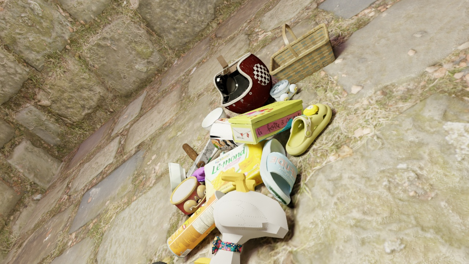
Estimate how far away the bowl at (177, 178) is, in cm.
130.7
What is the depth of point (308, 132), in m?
0.962
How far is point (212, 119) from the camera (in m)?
1.419
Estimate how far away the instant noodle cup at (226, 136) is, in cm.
120.6
